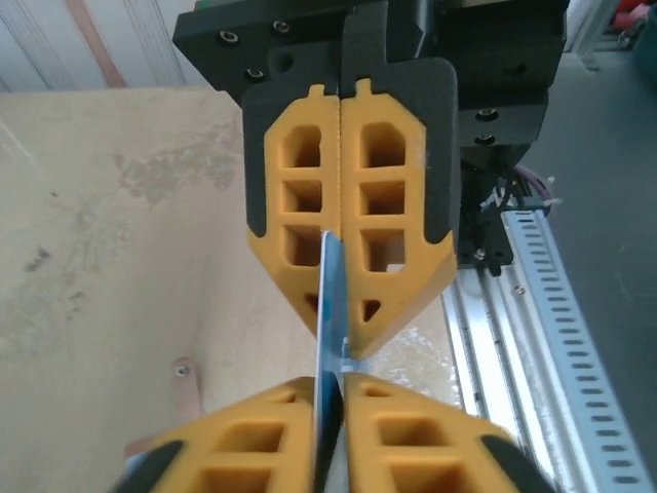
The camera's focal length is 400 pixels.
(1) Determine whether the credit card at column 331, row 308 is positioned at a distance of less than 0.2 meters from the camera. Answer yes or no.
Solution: Yes
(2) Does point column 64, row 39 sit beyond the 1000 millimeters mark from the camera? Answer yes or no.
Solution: No
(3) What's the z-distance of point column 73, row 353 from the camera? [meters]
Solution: 0.376 meters
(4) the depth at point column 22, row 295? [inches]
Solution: 16.3 inches
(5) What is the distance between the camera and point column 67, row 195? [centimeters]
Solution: 49.3 centimeters
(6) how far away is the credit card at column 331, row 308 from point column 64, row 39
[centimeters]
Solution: 75.9 centimeters
